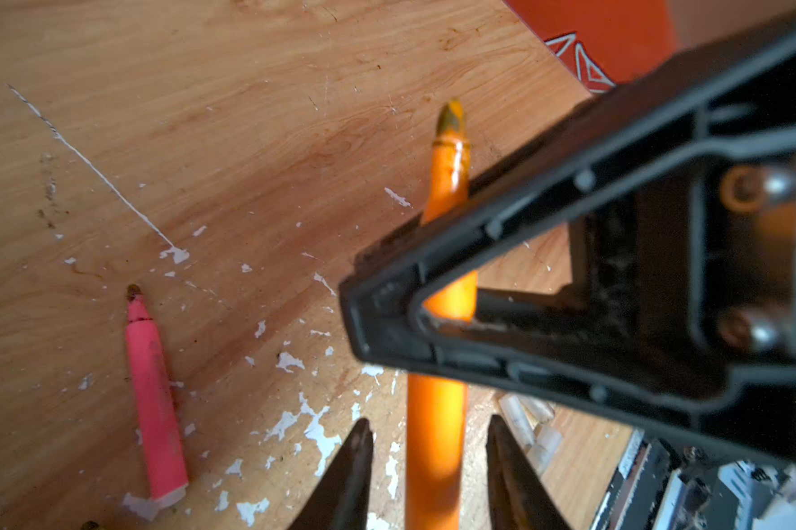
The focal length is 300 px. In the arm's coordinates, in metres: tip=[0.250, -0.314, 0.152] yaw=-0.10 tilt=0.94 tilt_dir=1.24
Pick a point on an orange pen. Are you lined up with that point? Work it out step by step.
Orange pen: at (436, 449)
Spot straight below the gripper: (421, 435)
Error right in the image: about 0.001 m
Error up in the image: about -0.003 m
Image right, in the arm's axes = (cos(yaw), sin(yaw)) = (cos(-0.10), sin(-0.10)) = (0.995, -0.100)
Image up, in the arm's axes = (-sin(yaw), cos(yaw)) = (0.100, 0.995)
Move = error right * image right + error up * image up = 0.001 * (0.995, -0.100) + (-0.003) * (0.100, 0.995) = (0.001, -0.003) m
New position = tip + move = (0.250, -0.314) + (0.001, -0.003) = (0.251, -0.317) m
Distance to move = sqrt(0.001^2 + (-0.003)^2) = 0.003 m
Lined up (within 0.02 m)? 0.003 < 0.02, so yes
